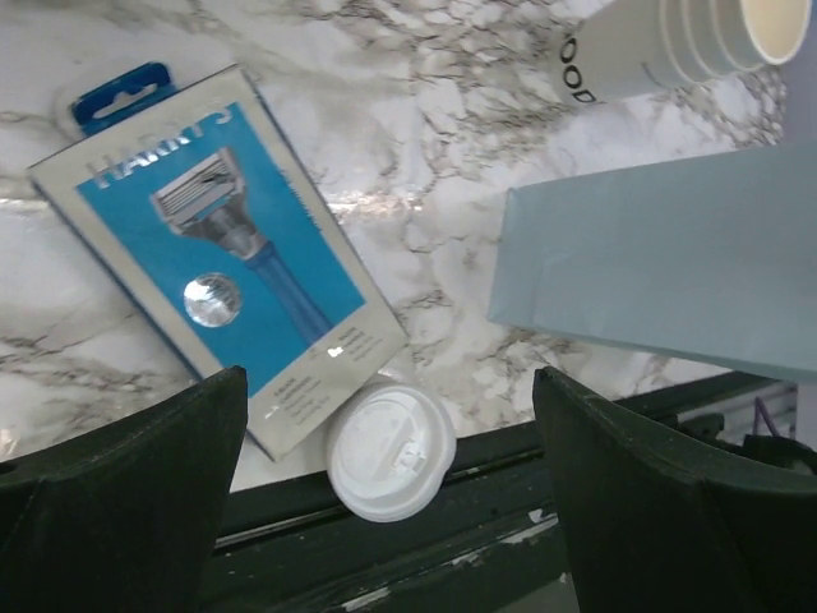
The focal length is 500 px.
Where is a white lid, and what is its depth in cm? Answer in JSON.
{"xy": [392, 437], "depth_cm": 34.7}
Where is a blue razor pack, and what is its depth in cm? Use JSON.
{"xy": [185, 188], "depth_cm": 25.3}
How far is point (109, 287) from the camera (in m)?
0.263
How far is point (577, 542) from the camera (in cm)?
11.0
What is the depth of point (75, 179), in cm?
22.5
